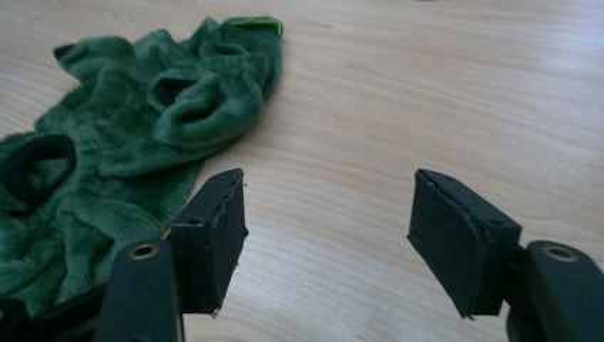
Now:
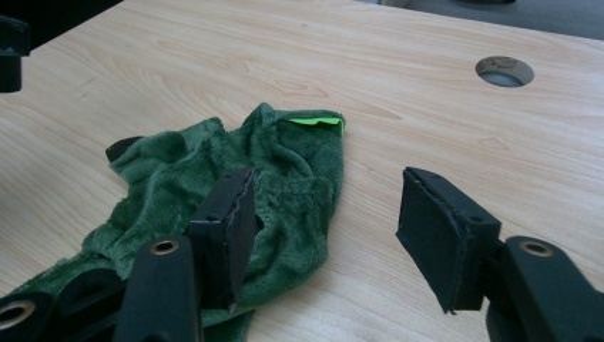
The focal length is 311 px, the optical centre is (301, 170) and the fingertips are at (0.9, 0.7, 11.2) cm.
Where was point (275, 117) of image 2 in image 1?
[218, 25]
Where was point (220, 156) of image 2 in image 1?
[168, 57]
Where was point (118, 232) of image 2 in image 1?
[70, 111]
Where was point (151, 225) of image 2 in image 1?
[102, 102]
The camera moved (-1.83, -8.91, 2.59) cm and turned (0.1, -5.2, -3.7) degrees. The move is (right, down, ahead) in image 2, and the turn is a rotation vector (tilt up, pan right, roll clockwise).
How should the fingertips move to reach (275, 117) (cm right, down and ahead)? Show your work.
In image 1: (218, 25)
Lens distortion: small
Corrected for the turn = (218, 25) rotated by (-0.1, 5.2, 3.7) degrees = (257, 24)
Disparity in y = 24 − 117 = -93 px
Pixels from centre = 24 − 170 = -146 px
Depth = (focal length × move down − pixels from centre × move ahead) / disparity = (311 × (-8.91) − (-146) × 2.59) / (-93) = (-2771.01 − (-378.14)) / (-93) = -2392.87 / (-93) = 25.7 cm
Right of the camera = (x − centre x) × depth / focal length = (275 − 301) × 25.7 / 311 = -2.1 cm
Down from the camera = (y − centre y) × depth / focal length = (117 − 170) × 25.7 / 311 = -4.4 cm
Offset = (right, down, depth) − fingertips = (-2.1, -4.4, 25.7) − (0.9, 0.7, 11.2) = (-3.0, -5.1, 14.5) cm
Between the fingers? no
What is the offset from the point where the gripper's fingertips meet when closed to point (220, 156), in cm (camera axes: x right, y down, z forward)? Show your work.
In image 1: (168, 57)
Lens distortion: small
Corrected for the turn = (168, 57) rotated by (-0.1, 5.2, 3.7) degrees = (207, 54)
Disparity in y = 54 − 156 = -102 px
Pixels from centre = 54 − 170 = -116 px
Depth = (focal length × move down − pixels from centre × move ahead) / disparity = (311 × (-8.91) − (-116) × 2.59) / (-102) = (-2771.01 − (-300.44)) / (-102) = -2470.57 / (-102) = 24.2 cm
Right of the camera = (x − centre x) × depth / focal length = (220 − 301) × 24.2 / 311 = -6.3 cm
Down from the camera = (y − centre y) × depth / focal length = (156 − 170) × 24.2 / 311 = -1.1 cm
Offset = (right, down, depth) − fingertips = (-6.3, -1.1, 24.2) − (0.9, 0.7, 11.2) = (-7.2, -1.8, 13.0) cm
Between the fingers? no
